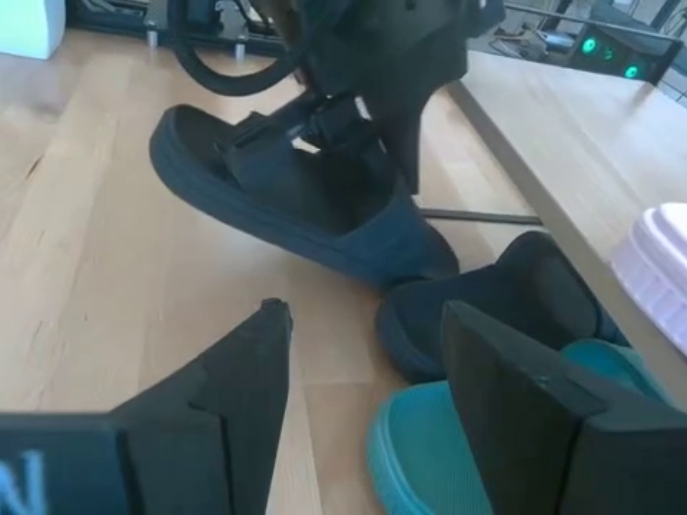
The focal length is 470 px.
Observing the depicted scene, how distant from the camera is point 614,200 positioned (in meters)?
0.20

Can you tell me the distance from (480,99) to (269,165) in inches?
4.78

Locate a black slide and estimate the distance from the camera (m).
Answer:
(291, 193), 0.243 m

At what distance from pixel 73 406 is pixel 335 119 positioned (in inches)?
7.78

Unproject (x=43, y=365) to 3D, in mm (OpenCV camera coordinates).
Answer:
(-159, 57, 236)

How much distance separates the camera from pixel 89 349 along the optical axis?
0.25 meters

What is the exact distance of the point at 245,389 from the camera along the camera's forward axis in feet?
0.24

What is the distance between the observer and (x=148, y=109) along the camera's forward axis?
17.62 inches

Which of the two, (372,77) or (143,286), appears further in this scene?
(143,286)

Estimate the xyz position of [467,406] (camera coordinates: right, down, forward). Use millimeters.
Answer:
(24, 29, 91)

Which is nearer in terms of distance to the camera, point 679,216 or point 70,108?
point 679,216

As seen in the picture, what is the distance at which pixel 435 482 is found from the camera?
236 mm

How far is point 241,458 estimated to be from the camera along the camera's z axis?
0.242 feet

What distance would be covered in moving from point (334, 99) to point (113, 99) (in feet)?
1.04

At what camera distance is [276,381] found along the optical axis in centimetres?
9.4

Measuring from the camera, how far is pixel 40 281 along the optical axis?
27.3cm

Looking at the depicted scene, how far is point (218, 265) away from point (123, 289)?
0.06 m

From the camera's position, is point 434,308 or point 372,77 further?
point 434,308
